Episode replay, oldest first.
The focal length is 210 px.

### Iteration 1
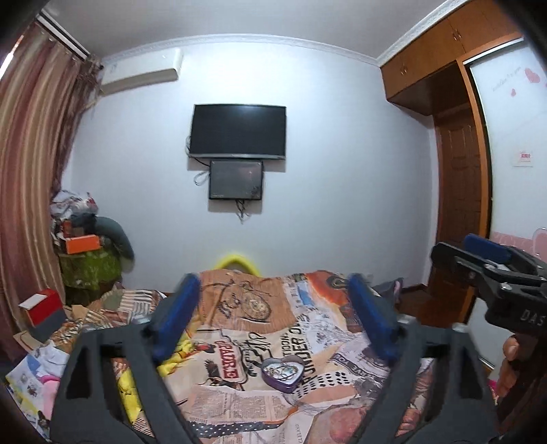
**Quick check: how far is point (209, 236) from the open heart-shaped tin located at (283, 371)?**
1.3 metres.

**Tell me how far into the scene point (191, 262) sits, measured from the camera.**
1.6 metres.

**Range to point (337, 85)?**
1.6 metres.

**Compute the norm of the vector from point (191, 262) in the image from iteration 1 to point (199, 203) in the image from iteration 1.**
0.5 metres.

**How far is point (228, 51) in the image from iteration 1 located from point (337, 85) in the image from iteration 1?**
1.1 metres.


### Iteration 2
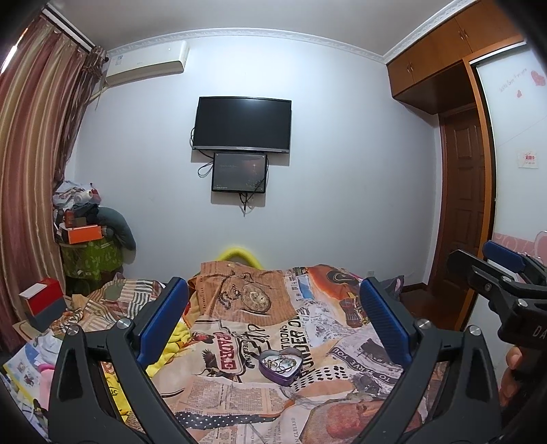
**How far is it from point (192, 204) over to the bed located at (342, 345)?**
1.4 metres.

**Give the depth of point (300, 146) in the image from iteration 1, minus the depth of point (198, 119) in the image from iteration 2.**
0.2 metres.


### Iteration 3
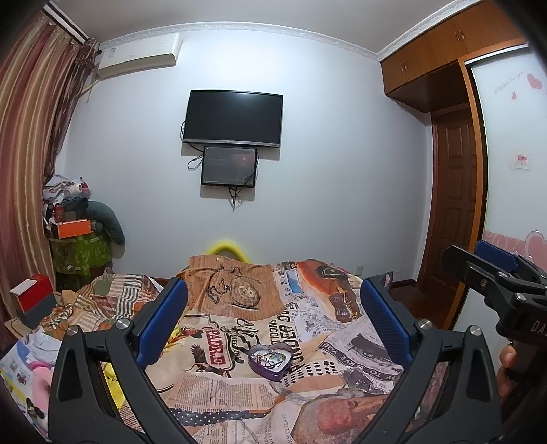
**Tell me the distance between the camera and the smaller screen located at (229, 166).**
1.5 metres.

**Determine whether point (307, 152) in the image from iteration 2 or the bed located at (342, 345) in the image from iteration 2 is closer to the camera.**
The bed located at (342, 345) in the image from iteration 2.

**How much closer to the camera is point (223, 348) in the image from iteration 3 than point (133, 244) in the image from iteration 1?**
1.1 metres.

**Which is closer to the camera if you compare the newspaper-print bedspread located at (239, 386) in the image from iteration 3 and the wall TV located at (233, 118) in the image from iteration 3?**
The newspaper-print bedspread.

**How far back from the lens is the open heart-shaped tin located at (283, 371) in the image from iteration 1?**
0.4 metres.

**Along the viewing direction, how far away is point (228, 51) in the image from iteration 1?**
1.4 metres.

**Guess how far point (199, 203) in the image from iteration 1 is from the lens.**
1.5 metres.

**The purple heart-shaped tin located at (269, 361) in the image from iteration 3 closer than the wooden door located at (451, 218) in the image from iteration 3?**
Yes.

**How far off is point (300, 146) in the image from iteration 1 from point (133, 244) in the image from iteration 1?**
1.6 metres.

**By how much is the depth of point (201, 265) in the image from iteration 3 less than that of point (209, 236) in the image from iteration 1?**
0.8 metres.

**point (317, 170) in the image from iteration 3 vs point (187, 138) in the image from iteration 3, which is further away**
Point (317, 170) in the image from iteration 3.

